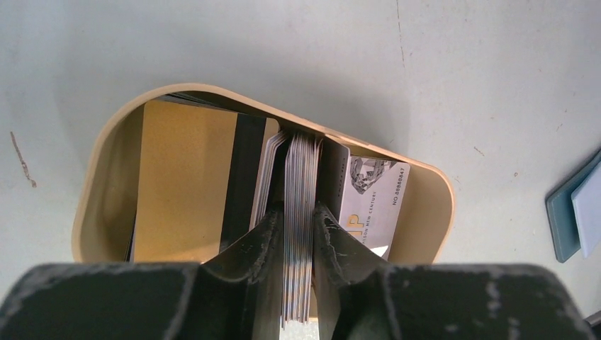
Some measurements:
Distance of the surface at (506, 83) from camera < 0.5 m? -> Yes
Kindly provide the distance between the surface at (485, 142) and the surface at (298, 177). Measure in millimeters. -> 184 mm
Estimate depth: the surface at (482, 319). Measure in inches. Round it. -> 1 in
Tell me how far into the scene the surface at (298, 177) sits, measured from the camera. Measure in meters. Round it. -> 0.13 m
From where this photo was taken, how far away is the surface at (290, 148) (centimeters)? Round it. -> 13 cm
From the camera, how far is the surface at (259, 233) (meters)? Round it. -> 0.10 m
